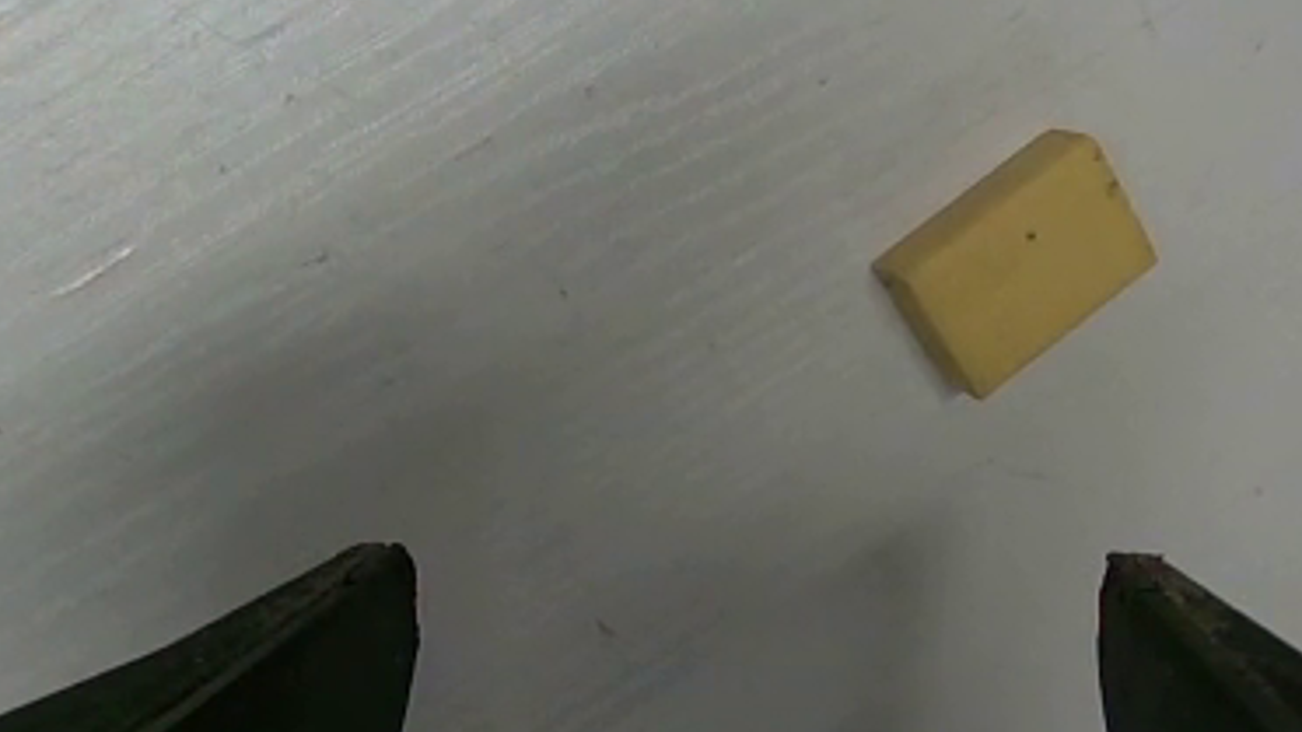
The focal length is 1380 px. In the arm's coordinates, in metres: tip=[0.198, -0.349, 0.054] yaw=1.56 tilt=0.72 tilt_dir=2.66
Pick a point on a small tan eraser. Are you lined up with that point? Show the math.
Small tan eraser: at (1041, 246)
Where the gripper would land, going straight down: (649, 479)
Gap right in the image ≈ 0.050 m
Gap up in the image ≈ 0.032 m
Image right, in the arm's axes = (cos(yaw), sin(yaw)) = (cos(1.56), sin(1.56)) = (0.011, 1.000)
Image up, in the arm's axes = (-sin(yaw), cos(yaw)) = (-1.000, 0.011)
Move = gap right × image right + gap up × image up = 0.050 × (0.011, 1.000) + 0.032 × (-1.000, 0.011) = (-0.031, 0.050) m
Target = tip + move = (0.198, -0.349) + (-0.031, 0.050) = (0.167, -0.299) m
Distance to move = √((-0.031)² + 0.050²) = 0.059 m
Lined up (within 0.02 m)? 0.059 ≥ 0.02, so no
